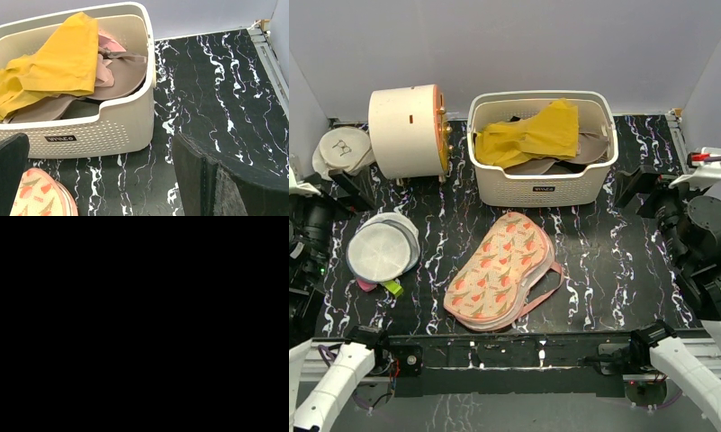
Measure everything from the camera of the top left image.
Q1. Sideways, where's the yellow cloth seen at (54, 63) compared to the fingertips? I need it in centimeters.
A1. Left by 9.3 centimeters

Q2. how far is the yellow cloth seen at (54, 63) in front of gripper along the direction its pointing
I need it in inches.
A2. 10.6 inches

